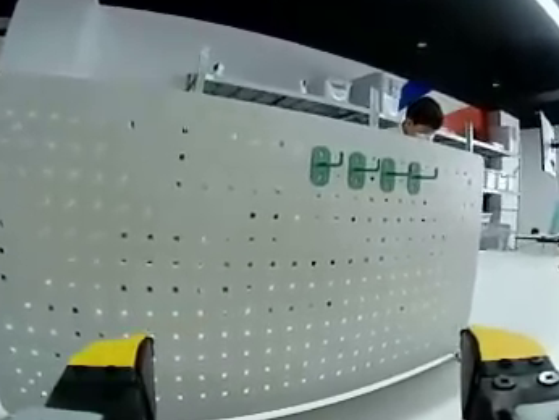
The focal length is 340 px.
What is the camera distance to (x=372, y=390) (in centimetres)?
44.3

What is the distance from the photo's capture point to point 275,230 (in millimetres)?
363

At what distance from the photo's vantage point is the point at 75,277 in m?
0.280

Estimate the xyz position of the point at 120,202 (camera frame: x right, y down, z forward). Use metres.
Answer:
(-0.149, -0.004, 0.295)

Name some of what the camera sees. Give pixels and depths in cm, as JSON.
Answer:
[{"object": "pegboard", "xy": [218, 252], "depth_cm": 33.9}]

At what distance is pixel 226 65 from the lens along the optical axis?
9.147 ft

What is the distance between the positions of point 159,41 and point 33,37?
3.666ft

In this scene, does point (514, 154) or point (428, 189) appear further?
point (514, 154)

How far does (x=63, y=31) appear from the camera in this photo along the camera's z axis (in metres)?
2.038

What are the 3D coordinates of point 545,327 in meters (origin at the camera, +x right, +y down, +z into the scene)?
(0.616, 0.298, 0.593)

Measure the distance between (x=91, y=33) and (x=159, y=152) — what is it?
270.0 cm

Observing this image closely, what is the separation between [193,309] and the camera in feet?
1.088

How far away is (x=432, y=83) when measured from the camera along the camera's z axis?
3734 millimetres

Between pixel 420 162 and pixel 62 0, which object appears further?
pixel 62 0

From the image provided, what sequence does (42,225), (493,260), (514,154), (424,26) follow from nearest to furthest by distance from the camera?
(42,225), (493,260), (424,26), (514,154)

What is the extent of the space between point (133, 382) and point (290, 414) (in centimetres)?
37.5

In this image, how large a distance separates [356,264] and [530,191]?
17.104ft

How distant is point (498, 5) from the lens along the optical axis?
217.9cm
